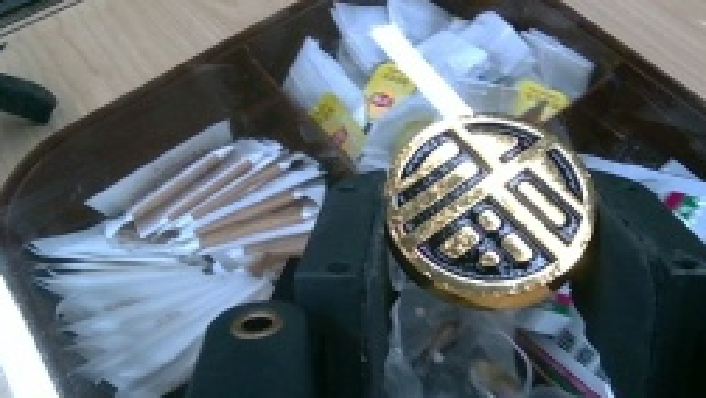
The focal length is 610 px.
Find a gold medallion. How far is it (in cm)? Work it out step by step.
Position in the image: (491, 206)
Edge pixels: (388, 211), (592, 211)
Size in pixels = 592 - 388 = 204 px
Actual size ≈ 3.0 cm
Distance from the camera = focal length × actual size / size in pixels = 610 × 3.0 / 204 = 9.0 cm
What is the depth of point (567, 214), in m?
0.087
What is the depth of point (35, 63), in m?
0.372
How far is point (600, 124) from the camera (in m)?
0.297
